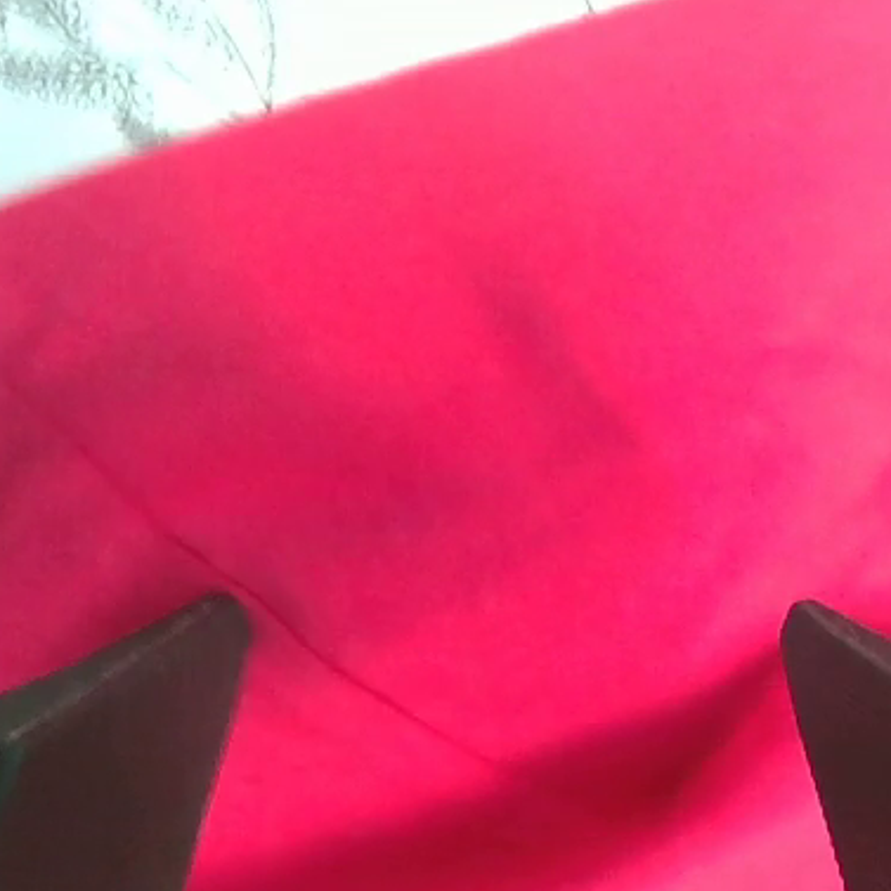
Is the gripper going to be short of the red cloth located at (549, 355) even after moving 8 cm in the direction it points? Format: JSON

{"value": false}

